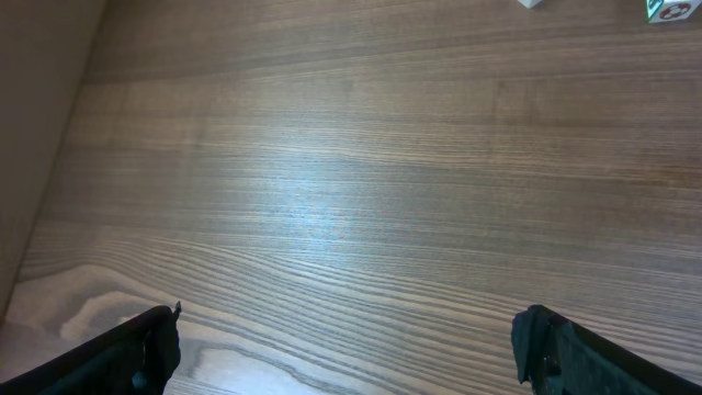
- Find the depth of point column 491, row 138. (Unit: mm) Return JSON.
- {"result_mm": 373}
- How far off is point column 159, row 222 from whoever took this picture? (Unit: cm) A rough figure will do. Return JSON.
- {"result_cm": 47}
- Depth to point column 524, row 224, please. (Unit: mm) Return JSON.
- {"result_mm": 345}
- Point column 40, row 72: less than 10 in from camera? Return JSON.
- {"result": false}
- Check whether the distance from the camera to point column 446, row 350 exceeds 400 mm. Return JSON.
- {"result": false}
